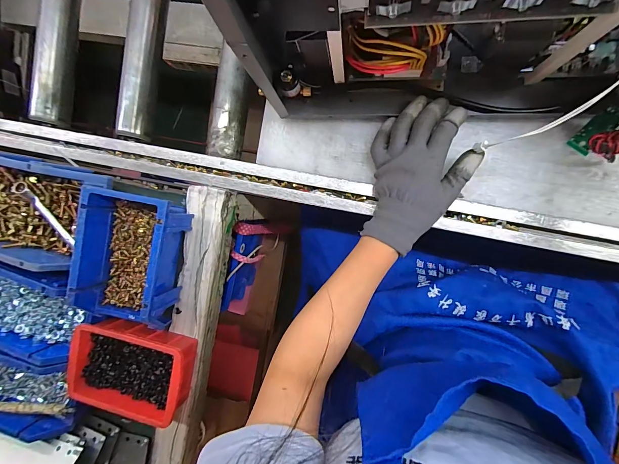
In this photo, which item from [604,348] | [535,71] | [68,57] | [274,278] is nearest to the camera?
[535,71]

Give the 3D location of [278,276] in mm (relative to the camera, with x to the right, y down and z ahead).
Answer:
(-77, 111, 773)

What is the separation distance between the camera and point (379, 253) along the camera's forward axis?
1.160 feet

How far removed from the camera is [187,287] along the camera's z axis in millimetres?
415

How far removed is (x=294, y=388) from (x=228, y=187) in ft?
0.858

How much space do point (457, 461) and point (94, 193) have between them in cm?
42.3

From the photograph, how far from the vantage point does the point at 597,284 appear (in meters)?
0.463

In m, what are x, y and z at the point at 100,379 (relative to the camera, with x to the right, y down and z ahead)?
(-0.274, 0.194, 0.408)

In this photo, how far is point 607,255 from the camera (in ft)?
1.185

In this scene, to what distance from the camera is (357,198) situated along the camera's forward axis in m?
0.410

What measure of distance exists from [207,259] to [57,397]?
0.928 ft

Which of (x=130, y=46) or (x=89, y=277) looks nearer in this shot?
(x=89, y=277)

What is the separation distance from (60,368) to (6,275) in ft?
0.450

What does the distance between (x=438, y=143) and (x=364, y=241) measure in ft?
0.436

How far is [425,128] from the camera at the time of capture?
340 millimetres

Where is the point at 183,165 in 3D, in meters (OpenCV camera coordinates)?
(-0.179, -0.094, 0.441)

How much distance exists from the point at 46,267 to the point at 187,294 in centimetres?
16.0

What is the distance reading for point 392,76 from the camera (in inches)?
14.15

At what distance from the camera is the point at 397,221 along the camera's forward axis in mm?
346

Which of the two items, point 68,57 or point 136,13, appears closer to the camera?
point 136,13

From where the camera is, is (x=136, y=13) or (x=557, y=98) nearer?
(x=557, y=98)

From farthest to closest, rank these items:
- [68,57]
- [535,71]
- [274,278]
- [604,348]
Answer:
[274,278]
[68,57]
[604,348]
[535,71]

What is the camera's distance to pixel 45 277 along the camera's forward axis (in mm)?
388
